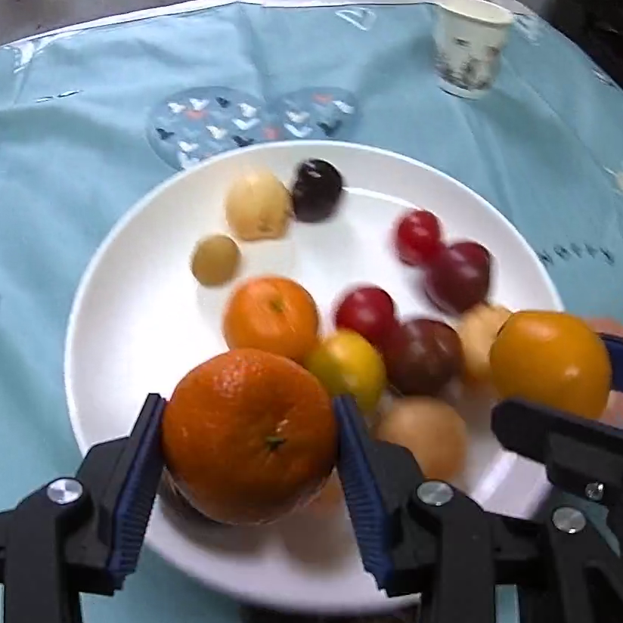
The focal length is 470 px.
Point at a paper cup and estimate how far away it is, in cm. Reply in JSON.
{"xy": [471, 44], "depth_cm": 31.9}
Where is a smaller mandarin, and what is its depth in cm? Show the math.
Location: (274, 316)
Opposite edges: (225, 306), (319, 326)
Apparent span = √((319 − 225)² + (326 − 306)²) = 96 px
True span ≈ 4.4 cm
Depth = focal length × true span / apparent span = 470 × 4.4 / 96 = 21.5 cm
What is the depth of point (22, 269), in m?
0.271
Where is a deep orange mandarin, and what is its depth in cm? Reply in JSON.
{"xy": [248, 433], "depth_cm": 9.8}
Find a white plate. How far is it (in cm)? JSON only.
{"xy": [127, 289], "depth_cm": 24.2}
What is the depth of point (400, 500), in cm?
7.6
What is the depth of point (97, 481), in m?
0.082
